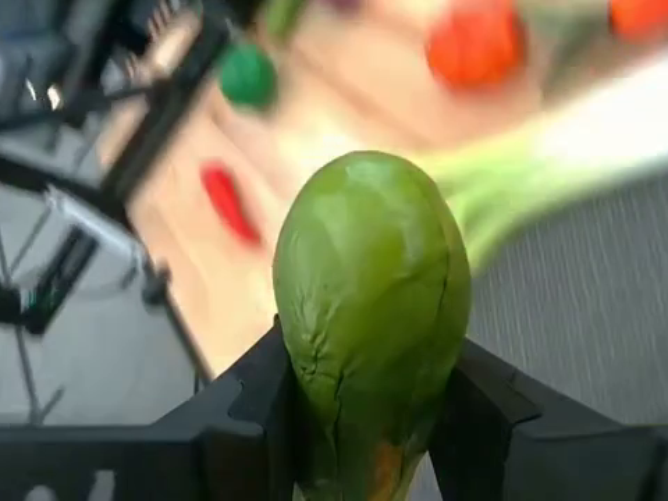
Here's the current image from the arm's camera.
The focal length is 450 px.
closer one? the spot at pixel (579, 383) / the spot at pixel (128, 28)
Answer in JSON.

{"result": "spot at pixel (579, 383)"}

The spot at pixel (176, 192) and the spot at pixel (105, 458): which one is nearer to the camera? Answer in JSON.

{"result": "spot at pixel (105, 458)"}

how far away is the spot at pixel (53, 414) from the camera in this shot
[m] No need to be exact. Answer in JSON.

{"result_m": 2.09}

